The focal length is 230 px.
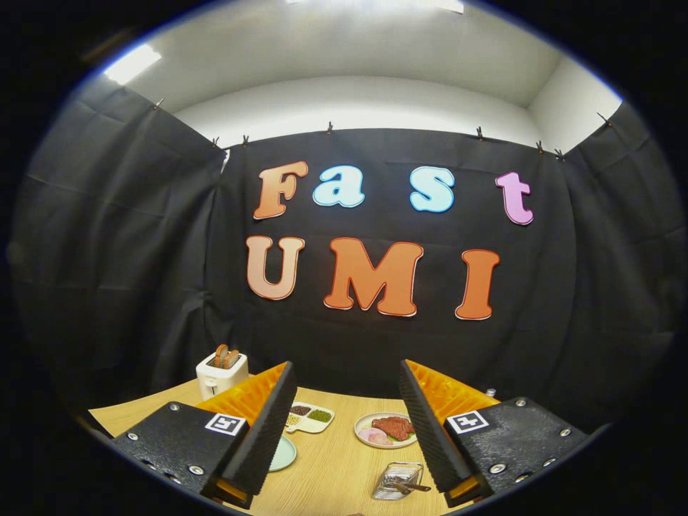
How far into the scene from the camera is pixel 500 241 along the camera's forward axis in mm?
766

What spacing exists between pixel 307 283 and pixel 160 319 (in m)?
0.75

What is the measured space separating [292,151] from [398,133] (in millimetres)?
538

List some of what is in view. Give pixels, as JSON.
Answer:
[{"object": "pale green plate", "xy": [284, 454]}, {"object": "wooden table", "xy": [342, 466]}, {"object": "dark-handled utensil", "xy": [413, 486]}]

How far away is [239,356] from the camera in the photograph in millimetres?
664

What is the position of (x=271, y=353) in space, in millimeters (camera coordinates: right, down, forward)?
(-332, 496, 952)

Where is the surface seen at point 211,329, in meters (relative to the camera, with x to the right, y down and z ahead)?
(-0.670, 0.403, 0.999)

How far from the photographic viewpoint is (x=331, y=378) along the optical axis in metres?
0.86

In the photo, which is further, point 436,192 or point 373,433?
point 436,192

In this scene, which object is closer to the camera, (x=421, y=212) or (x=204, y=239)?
(x=421, y=212)

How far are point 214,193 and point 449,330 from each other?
1383 millimetres

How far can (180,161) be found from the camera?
924 mm

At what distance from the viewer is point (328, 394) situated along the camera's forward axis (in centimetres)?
74.1

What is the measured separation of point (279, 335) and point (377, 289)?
491 millimetres

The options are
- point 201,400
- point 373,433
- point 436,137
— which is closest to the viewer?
point 373,433

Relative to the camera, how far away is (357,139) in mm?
996

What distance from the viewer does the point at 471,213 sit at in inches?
31.59

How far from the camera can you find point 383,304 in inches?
33.18
